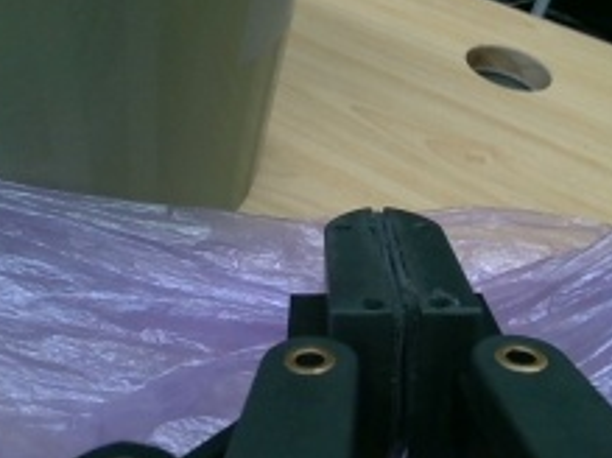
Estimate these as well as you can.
Measured from the camera, the spot at (197, 29) is 14.5 centimeters away.
Relative to the camera, the spot at (54, 297) sits at a depth of 16.3 centimeters.
The distance from the camera to the spot at (261, 68) is 18.0 centimeters.
From the camera's viewpoint, the farther of the spot at (20, 442) and the spot at (121, 205) is the spot at (121, 205).
